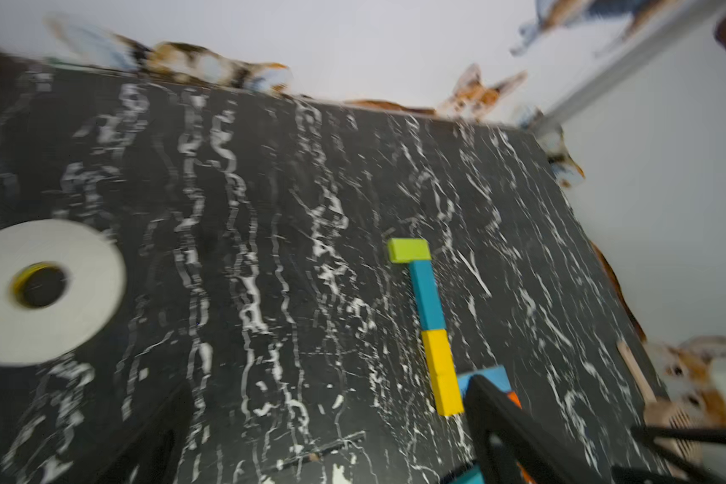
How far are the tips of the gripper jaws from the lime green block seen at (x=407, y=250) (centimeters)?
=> roughly 32.1 centimeters
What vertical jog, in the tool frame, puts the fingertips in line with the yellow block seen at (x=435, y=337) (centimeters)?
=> 18.8 centimeters down
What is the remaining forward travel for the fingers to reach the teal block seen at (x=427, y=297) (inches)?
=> roughly 9.3 inches
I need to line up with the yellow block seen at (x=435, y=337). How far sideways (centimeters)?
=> 13.5 centimeters right
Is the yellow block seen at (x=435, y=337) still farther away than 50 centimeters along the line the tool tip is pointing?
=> no
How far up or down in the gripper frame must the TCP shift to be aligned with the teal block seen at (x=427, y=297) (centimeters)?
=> 15.6 centimeters down
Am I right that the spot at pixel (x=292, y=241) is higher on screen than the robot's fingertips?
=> yes
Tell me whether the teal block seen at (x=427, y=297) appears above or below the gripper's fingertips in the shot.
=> above
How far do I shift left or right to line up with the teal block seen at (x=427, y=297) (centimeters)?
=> 13.0 centimeters right
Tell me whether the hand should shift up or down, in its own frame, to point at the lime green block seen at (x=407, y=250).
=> down
